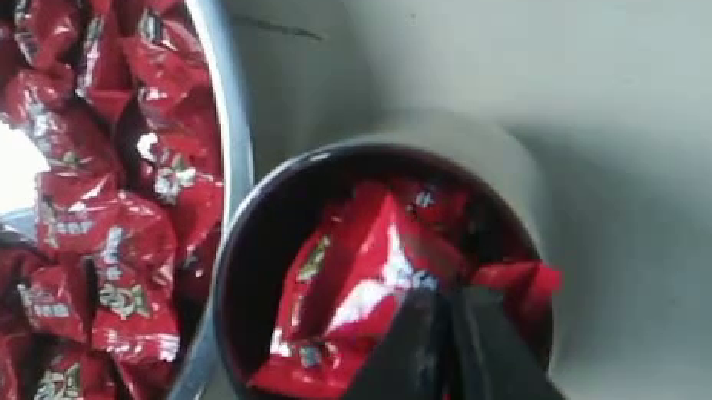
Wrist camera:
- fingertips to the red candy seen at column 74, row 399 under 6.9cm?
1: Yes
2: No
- 2
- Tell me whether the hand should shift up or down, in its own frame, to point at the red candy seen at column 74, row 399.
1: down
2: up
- 1
